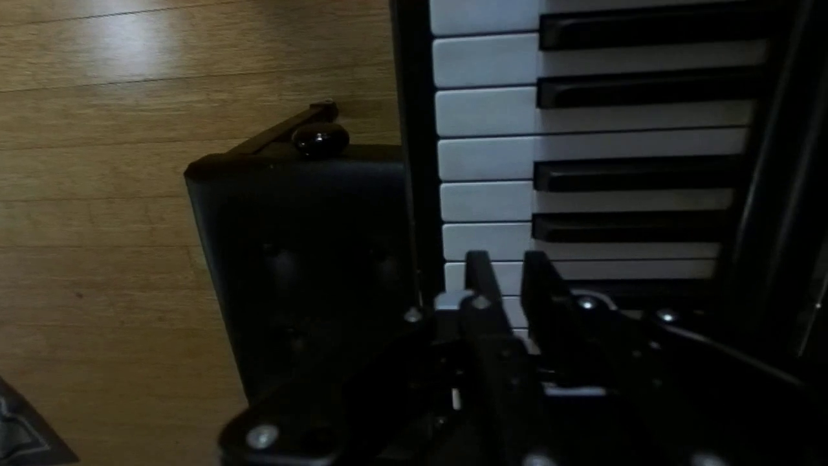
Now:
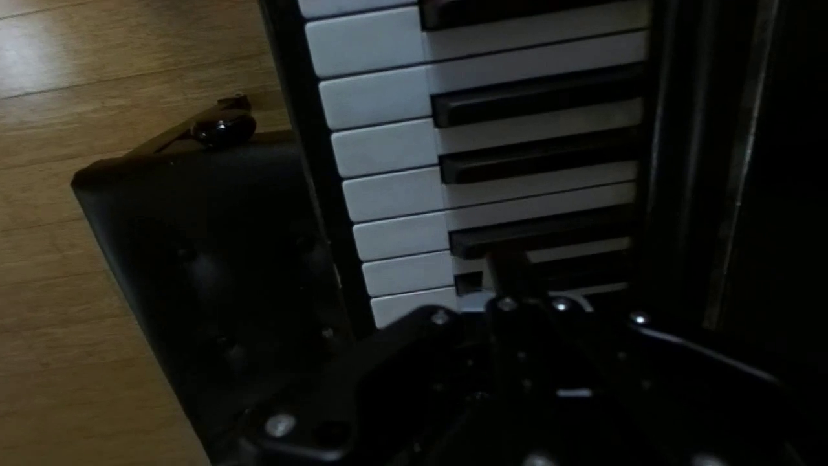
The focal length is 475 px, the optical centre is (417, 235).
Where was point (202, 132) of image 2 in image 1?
[302, 141]
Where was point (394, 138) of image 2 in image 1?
[496, 193]
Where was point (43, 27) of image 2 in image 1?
[169, 23]
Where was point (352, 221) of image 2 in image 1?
[444, 259]
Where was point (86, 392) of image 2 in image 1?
[152, 353]
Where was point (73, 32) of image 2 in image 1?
[193, 30]
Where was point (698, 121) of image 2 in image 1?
[788, 220]
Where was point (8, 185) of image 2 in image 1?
[117, 158]
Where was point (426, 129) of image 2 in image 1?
[525, 190]
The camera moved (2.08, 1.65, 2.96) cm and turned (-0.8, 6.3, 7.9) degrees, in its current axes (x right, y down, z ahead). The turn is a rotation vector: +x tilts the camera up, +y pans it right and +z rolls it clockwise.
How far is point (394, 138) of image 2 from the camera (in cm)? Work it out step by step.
Match in image 1: (496, 193)
Lens distortion: small
Without the rotation = (496, 193) rotated by (0.8, -6.3, -7.9) degrees = (436, 180)
Shift in x = 436 - 394 = 42 px
Pixels from centre = 436 - 417 = 19 px
Depth = (focal length × move right - pixels from centre × move ahead) / shift = (475 × 2.08 - 19 × 2.96) / 42 = (988 - 56.24) / 42 = 931.76 / 42 = 22.2 cm
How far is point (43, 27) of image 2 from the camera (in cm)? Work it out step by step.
Match in image 1: (169, 23)
Lens distortion: small
Without the rotation = (169, 23) rotated by (0.8, -6.3, -7.9) degrees = (66, 42)
Shift in x = 66 - 43 = 23 px
Pixels from centre = 66 - 417 = -351 px
Depth = (focal length × move right - pixels from centre × move ahead) / shift = (475 × 2.08 - (-351) × 2.96) / 23 = (988 - (-1038.96)) / 23 = 2026.96 / 23 = 88.1 cm
